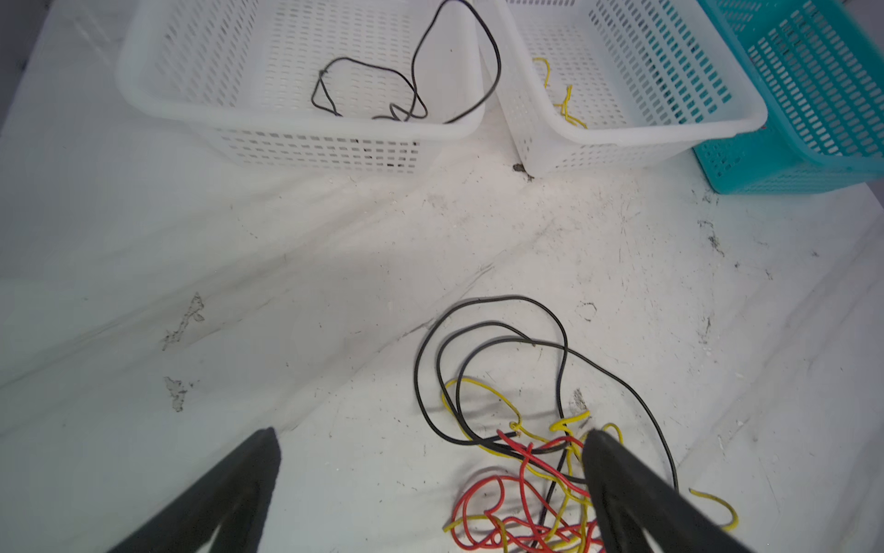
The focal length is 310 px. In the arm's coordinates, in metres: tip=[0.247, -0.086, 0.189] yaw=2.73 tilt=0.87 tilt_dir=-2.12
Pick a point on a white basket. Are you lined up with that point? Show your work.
White basket: pixel (219, 66)
Spot straight below the gripper: (397, 427)
Gap right in the picture ≈ -0.186 m
Gap up in the picture ≈ 0.303 m
Picture right, in the arm's axes = (cos(yaw), sin(yaw)) = (cos(2.73), sin(2.73)) = (-0.916, 0.400)
Picture up, in the arm's axes = (-sin(yaw), cos(yaw)) = (-0.400, -0.916)
Move = gap right × picture right + gap up × picture up = -0.186 × (-0.916, 0.400) + 0.303 × (-0.400, -0.916) = (0.049, -0.352) m
Target = tip + move = (0.247, -0.086) + (0.049, -0.352) = (0.296, -0.438) m
Distance to move = √(0.049² + (-0.352)²) = 0.355 m
Lined up (within 0.02 m)? 0.355 ≥ 0.02, so no
